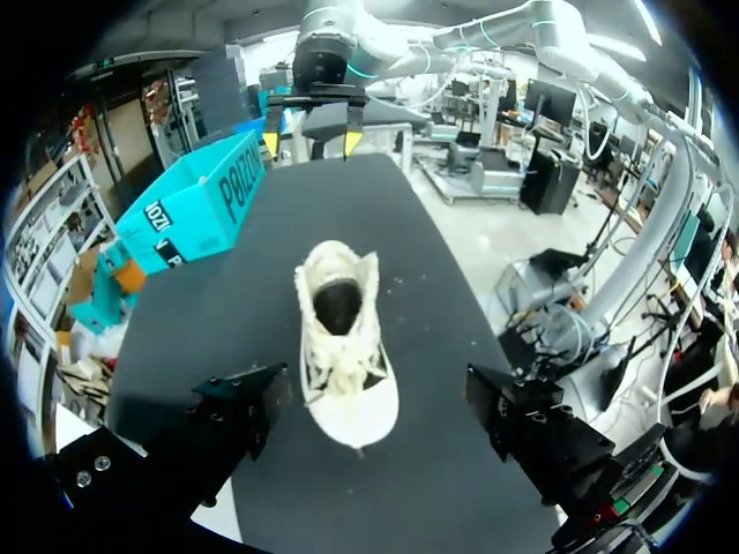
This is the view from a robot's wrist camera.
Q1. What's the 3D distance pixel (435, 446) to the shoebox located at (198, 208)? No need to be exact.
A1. roughly 50cm

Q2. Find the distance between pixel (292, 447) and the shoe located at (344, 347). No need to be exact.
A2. roughly 14cm

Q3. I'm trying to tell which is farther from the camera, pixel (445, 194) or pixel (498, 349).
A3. pixel (445, 194)

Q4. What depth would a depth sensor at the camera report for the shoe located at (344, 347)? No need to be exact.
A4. roughly 21cm

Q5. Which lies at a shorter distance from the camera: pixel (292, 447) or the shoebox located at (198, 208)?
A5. pixel (292, 447)

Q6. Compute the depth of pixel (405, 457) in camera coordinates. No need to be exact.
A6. roughly 21cm

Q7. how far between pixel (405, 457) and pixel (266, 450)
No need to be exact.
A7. roughly 15cm

